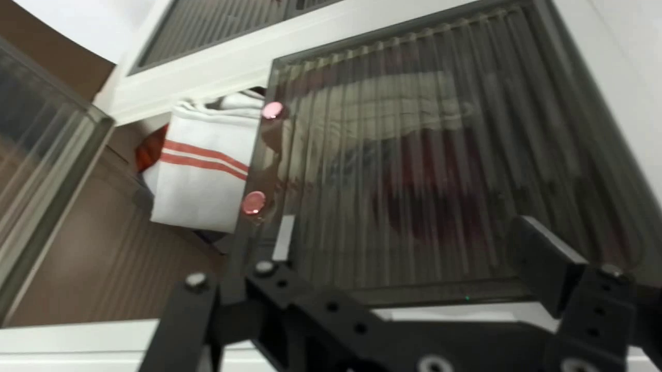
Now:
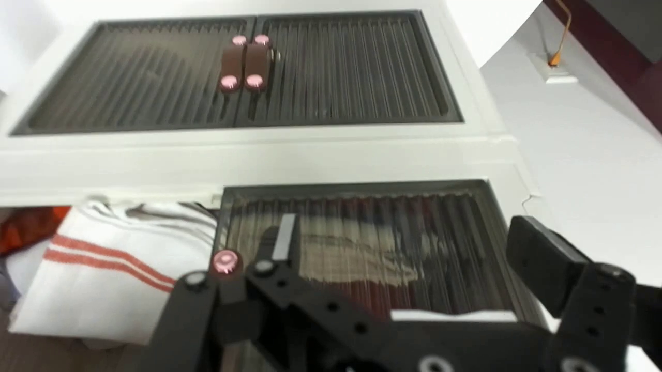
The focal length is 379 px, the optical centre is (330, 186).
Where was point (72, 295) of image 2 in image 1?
[189, 192]
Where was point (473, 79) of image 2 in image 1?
out of view
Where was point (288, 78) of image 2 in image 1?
out of view
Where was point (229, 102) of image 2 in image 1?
[281, 3]
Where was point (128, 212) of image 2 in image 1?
[207, 105]
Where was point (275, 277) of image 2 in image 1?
on the gripper
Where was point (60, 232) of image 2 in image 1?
[168, 138]
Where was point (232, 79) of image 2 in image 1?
out of view
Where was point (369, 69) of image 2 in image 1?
out of view
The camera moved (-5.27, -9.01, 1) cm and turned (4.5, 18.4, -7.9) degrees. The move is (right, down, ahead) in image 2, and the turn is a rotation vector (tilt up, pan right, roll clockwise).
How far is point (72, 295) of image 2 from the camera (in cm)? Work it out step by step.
Same point in image 1: (189, 192)
Lens distortion: small
With the camera's turn undone = (189, 192) rotated by (-4.5, -18.4, 7.9) degrees = (23, 193)
Parallax in y = 193 - 295 = -102 px
Pixels from centre = 193 - 186 = 7 px
Depth = (focal length * move down - pixels from centre * move ahead) / parallax = (379 * (-9.01) - 7 * 1) / (-102) = (-3414.79 - 7) / (-102) = -3421.79 / (-102) = 33.5 cm
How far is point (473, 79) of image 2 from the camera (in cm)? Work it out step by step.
Same point in image 1: out of view, so can't triangulate
Depth by eye: about 35.8 cm
